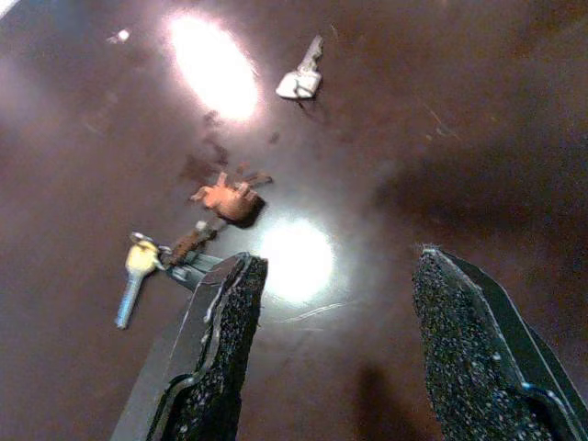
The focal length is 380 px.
Q: What's the range from the camera to the point at (566, 99)?
A: 6.4 inches
Q: I'm wondering how far the loose silver key located at (302, 82) is from the point at (467, 290). Write "absent" for anything that's not in the picture.
A: 7.1 inches
